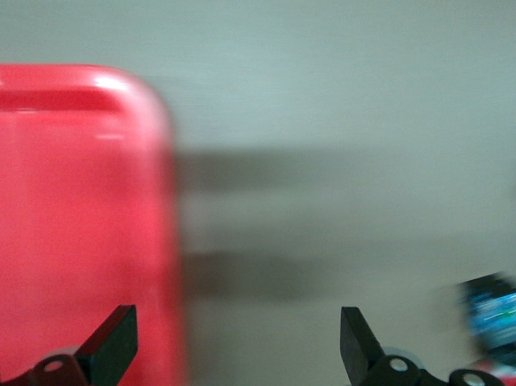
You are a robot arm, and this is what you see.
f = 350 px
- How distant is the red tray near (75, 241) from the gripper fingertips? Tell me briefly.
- Roughly 5.4 inches.
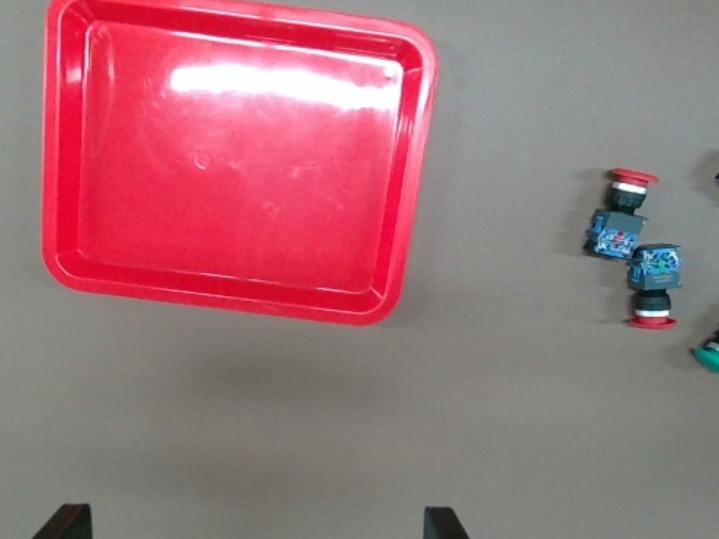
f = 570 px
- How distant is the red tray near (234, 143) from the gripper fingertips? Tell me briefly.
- Roughly 16.3 inches.
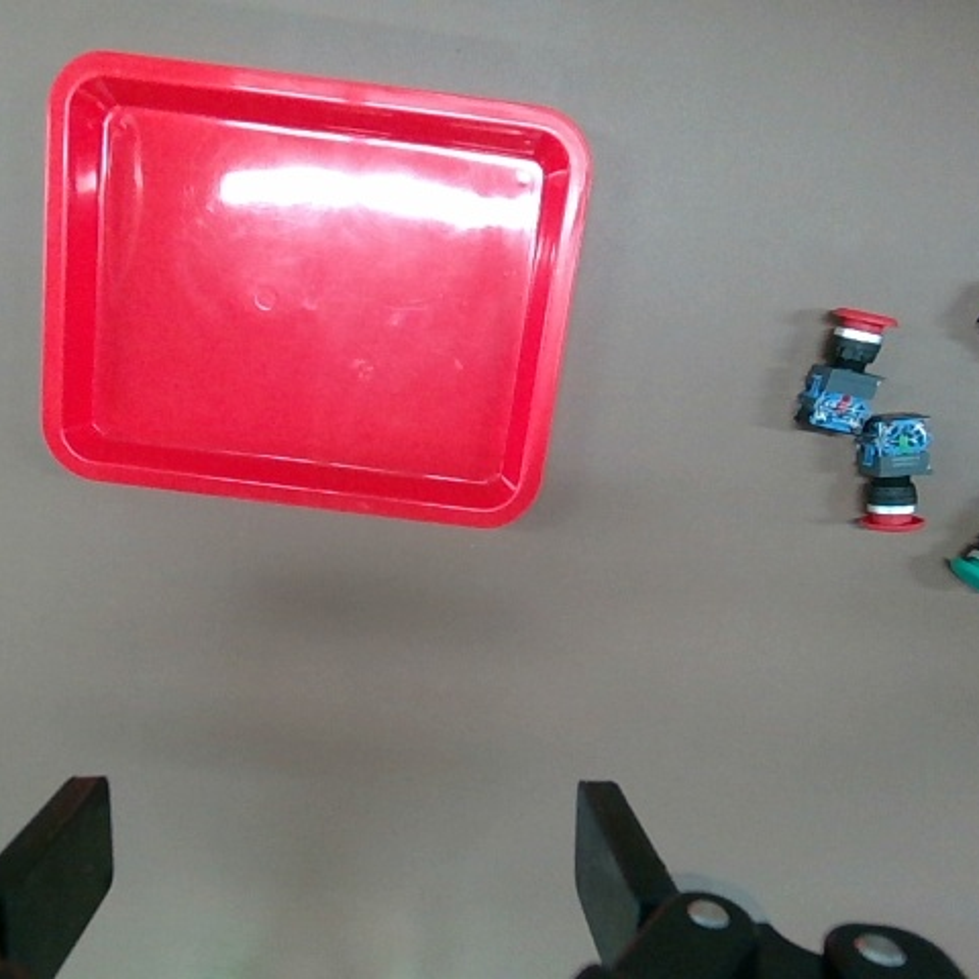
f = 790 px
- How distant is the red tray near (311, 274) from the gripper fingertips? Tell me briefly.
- Roughly 16.5 inches.
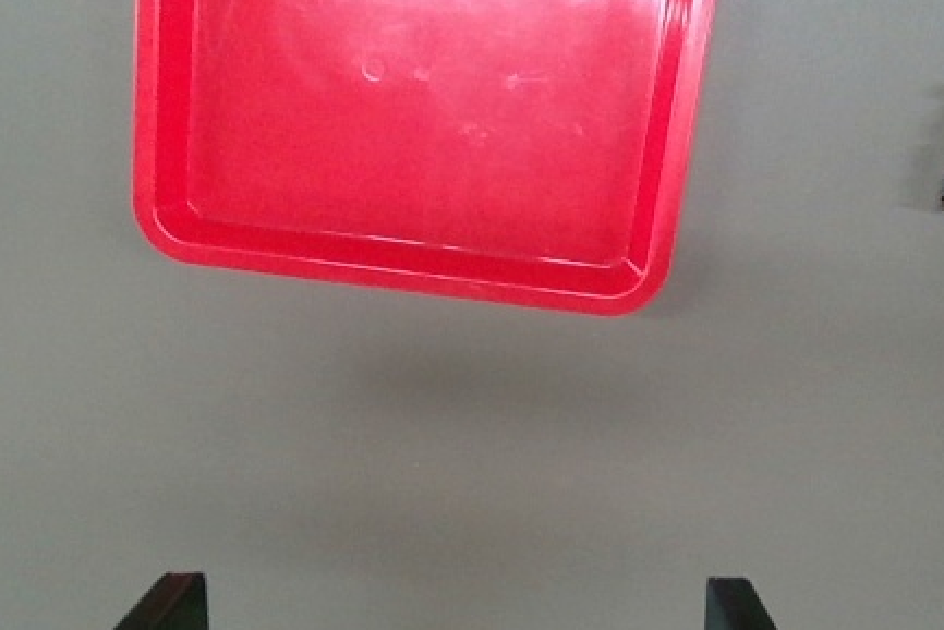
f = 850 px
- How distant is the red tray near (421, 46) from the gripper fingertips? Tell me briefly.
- Roughly 16.2 inches.
